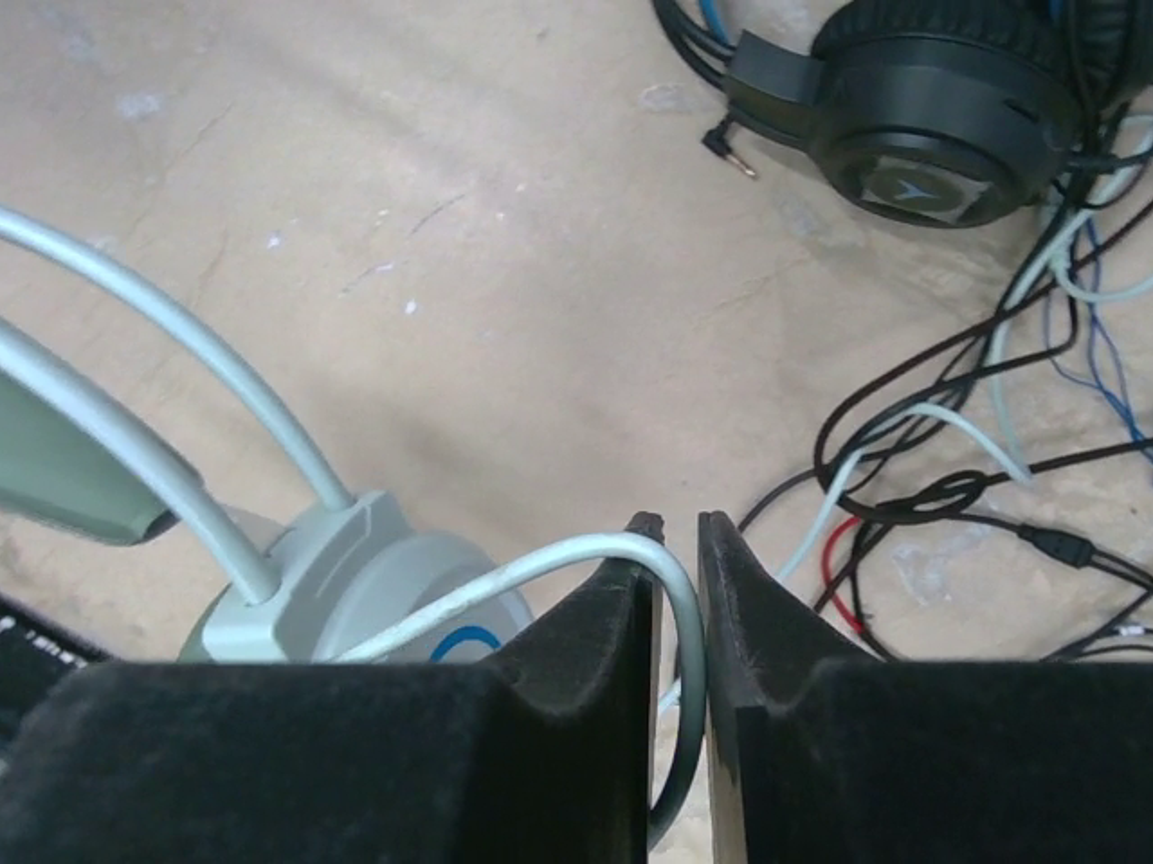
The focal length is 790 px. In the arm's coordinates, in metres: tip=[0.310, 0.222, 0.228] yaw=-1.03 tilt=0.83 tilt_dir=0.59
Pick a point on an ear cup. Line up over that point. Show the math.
Ear cup: pixel (1126, 67)
Going straight down, the gripper lands at: (710, 444)
Offset right in the picture ≈ 0.148 m
Offset up in the picture ≈ 0.137 m
Picture right, in the arm's axes = (cos(yaw), sin(yaw)) = (cos(-1.03), sin(-1.03)) = (0.515, -0.857)
Picture up, in the arm's axes = (-sin(yaw), cos(yaw)) = (0.857, 0.515)
Move = offset right · picture right + offset up · picture up = 0.148 · (0.515, -0.857) + 0.137 · (0.857, 0.515) = (0.194, -0.056) m
Target = tip + move = (0.310, 0.222) + (0.194, -0.056) = (0.504, 0.166) m
Length of the move = √(0.194² + (-0.056)²) = 0.202 m
Lined up already (within 0.02 m)? 0.202 ≥ 0.02, so no
